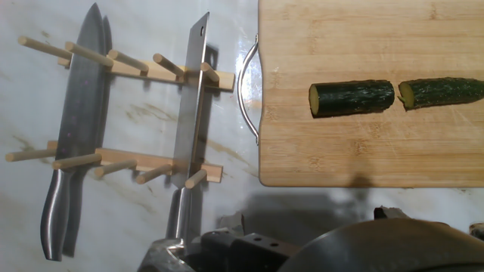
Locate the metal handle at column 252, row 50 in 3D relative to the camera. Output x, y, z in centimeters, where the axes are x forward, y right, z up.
(41.8, 0.7, 10.8)
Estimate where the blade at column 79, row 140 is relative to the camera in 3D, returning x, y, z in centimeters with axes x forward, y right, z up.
(39.3, -19.1, -0.3)
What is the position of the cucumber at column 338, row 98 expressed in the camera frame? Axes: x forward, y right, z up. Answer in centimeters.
(37.1, 9.9, 4.3)
